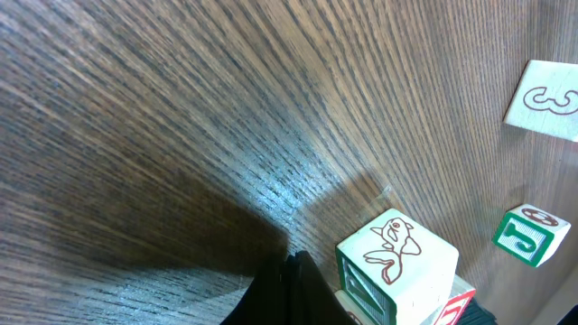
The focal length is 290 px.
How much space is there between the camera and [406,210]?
0.130m

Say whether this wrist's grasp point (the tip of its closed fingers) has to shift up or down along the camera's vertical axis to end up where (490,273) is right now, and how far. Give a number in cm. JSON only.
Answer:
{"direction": "down", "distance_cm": 6.5}

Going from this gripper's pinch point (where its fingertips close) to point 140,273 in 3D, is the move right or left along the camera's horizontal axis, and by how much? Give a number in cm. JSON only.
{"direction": "left", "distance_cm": 3.6}

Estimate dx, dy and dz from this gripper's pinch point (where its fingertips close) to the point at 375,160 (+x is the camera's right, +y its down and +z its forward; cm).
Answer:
(3.1, -3.5, 0.7)

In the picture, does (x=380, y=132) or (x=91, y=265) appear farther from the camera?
(x=380, y=132)

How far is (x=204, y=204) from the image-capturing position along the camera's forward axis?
73 mm

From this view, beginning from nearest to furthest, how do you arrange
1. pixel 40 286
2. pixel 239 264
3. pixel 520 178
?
pixel 40 286 → pixel 239 264 → pixel 520 178

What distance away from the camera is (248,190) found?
7.8 centimetres

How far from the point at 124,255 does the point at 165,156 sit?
26 mm

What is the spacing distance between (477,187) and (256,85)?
150 mm

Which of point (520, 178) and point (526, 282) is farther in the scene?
point (526, 282)

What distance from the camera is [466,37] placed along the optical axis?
102 millimetres

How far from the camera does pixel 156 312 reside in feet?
0.258

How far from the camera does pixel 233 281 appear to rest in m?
0.090

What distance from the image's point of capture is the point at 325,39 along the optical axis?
0.072 m

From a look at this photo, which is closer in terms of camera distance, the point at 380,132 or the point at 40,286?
the point at 40,286

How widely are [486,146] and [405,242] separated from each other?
3.16 inches

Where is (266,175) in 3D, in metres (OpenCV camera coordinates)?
(-0.006, 0.003, 0.080)

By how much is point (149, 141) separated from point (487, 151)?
15.8cm

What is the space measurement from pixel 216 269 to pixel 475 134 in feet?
0.416

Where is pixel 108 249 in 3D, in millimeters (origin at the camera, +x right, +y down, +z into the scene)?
(-40, 19, 64)

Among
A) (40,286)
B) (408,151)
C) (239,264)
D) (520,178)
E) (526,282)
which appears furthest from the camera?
(526,282)

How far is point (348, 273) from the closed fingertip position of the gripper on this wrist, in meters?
0.028

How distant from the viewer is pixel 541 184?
230 millimetres

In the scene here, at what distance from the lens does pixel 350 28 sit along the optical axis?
0.075 m

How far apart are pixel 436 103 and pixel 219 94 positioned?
0.273 ft

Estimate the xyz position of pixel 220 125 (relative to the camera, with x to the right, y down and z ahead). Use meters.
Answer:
(-0.016, -0.009, 0.067)
